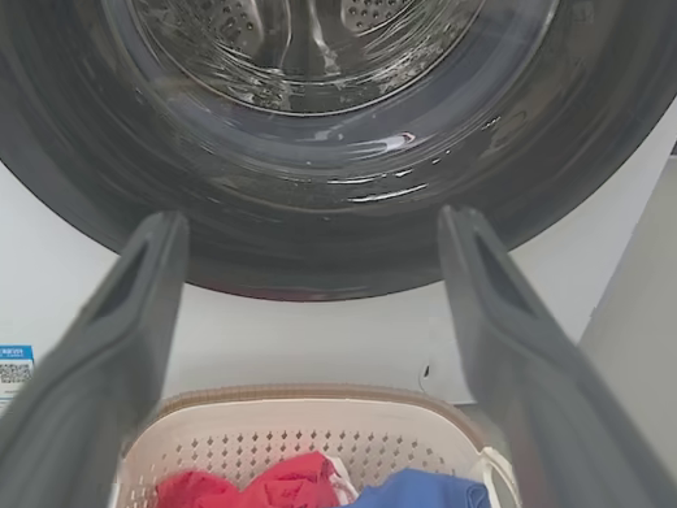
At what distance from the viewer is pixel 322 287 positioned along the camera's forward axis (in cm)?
50.8

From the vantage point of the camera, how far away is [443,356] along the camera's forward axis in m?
0.651

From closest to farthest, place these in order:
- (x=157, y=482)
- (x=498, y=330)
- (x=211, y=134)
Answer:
(x=498, y=330), (x=211, y=134), (x=157, y=482)

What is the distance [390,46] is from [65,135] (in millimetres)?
242

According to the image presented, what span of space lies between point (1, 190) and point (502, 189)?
369mm

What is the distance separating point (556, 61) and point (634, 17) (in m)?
0.056

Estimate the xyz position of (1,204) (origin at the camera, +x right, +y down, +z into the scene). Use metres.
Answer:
(-0.250, -0.037, 0.469)

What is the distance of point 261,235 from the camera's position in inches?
18.96

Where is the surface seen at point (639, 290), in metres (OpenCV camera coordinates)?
(0.449, 0.054, 0.957)

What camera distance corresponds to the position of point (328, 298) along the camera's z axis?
52.0cm

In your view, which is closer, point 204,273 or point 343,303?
point 204,273

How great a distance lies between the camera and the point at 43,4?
1.233ft

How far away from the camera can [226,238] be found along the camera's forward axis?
479mm

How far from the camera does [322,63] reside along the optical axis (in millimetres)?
478

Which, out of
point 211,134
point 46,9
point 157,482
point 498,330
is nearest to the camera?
point 498,330

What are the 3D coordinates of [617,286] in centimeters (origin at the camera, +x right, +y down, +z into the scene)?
(41.3, 4.8, 95.1)

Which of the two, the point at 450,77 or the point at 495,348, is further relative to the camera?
the point at 450,77

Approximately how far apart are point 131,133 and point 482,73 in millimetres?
265

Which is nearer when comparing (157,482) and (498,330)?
(498,330)

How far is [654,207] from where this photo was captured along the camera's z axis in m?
1.135

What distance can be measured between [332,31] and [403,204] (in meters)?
0.141

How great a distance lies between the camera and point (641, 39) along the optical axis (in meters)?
0.411

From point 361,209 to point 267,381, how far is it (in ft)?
0.769
